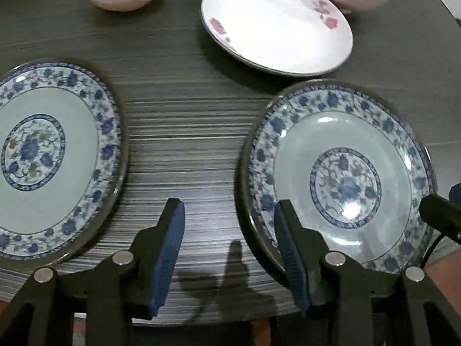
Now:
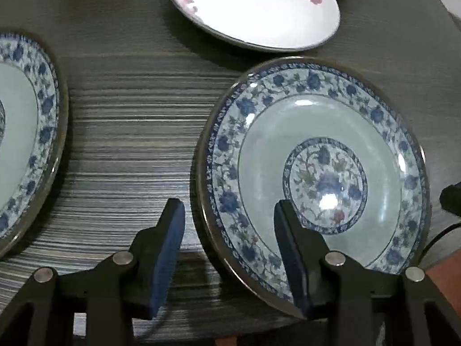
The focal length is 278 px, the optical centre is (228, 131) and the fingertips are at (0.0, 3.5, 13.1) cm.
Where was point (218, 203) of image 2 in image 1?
[259, 203]
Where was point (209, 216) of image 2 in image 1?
[252, 214]
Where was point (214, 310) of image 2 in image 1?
[256, 295]
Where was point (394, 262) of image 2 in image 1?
[406, 252]
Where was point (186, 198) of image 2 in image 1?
[231, 201]
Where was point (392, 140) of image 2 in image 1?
[402, 147]
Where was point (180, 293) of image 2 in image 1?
[221, 281]
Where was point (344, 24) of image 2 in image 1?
[357, 45]
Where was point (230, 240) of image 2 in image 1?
[270, 233]
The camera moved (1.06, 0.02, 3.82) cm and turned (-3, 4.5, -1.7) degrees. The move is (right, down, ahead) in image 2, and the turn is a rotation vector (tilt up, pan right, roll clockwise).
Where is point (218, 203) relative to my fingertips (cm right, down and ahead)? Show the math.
In image 1: (259, 203)
Lens distortion: too large to triangulate
Estimated depth ~ 15.3 cm
Right of the camera = (x - centre x) * depth / focal length = (218 - 228) * 15.3 / 278 = -0.6 cm
Down from the camera = (y - centre y) * depth / focal length = (203 - 131) * 15.3 / 278 = 4.0 cm
From the fingertips = (right, down, depth) - fingertips = (-0.6, 4.0, 15.3) - (0.0, 3.5, 13.1) = (-0.6, 0.5, 2.2) cm
Would closing now pinch that exact spot? no
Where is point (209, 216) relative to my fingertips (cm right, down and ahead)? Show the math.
In image 1: (252, 214)
Lens distortion: small
Corrected for the turn = (252, 214) rotated by (3, -4.5, 1.7) degrees = (228, 198)
Disparity in x = 228 - 209 = 19 px
Pixels from centre = 228 - 228 = 0 px
Depth = (focal length * move right - pixels from centre * move ahead) / disparity = (278 * 1.06 - 0 * 3.82) / 19 = (294.68 - 0) / 19 = 294.68 / 19 = 15.5 cm
Right of the camera ~ -1.1 cm
Down from the camera ~ 4.9 cm
From the fingertips = (right, down, depth) - fingertips = (-1.1, 4.9, 15.5) - (0.0, 3.5, 13.1) = (-1.1, 1.4, 2.4) cm
Would closing now pinch that exact spot? no
